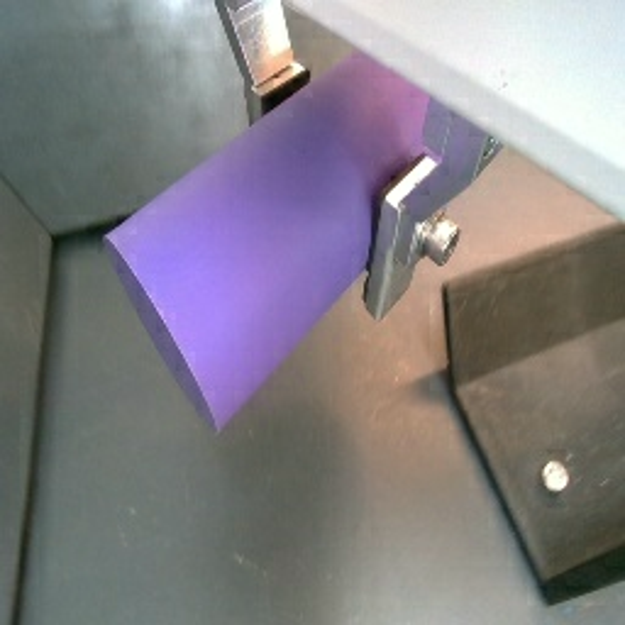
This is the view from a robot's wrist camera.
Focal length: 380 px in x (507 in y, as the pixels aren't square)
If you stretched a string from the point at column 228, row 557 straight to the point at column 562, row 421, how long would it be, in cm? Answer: Around 16.6 centimeters.
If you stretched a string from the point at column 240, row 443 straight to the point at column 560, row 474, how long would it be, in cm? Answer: Around 14.6 centimeters.
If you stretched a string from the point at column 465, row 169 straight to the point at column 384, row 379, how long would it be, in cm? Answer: Around 11.1 centimeters.
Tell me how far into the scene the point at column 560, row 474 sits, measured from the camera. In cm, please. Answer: Around 16.7 centimeters.
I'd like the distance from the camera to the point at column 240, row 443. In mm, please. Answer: Around 187 millimeters.
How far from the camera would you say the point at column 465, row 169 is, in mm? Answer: Around 108 millimeters.
